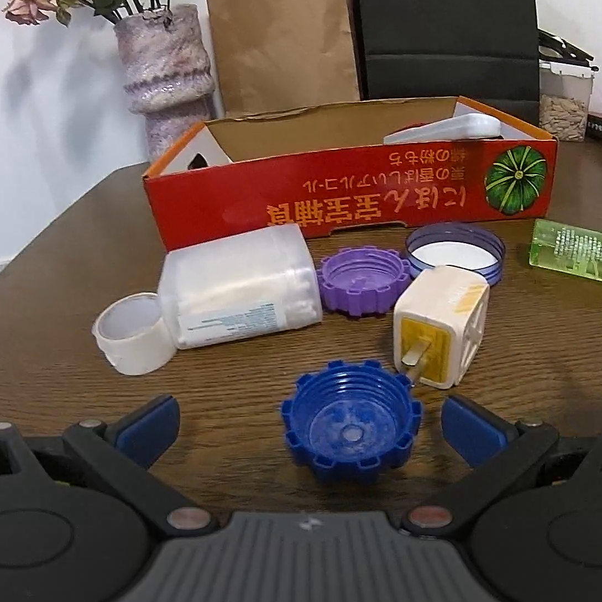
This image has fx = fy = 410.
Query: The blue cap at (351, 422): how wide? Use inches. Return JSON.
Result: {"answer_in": 1.9}
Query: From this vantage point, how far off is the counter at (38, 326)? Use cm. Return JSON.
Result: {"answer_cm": 26.4}
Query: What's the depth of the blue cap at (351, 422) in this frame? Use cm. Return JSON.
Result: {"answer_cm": 14.2}
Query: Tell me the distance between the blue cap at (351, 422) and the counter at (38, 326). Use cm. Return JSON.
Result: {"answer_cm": 25.4}
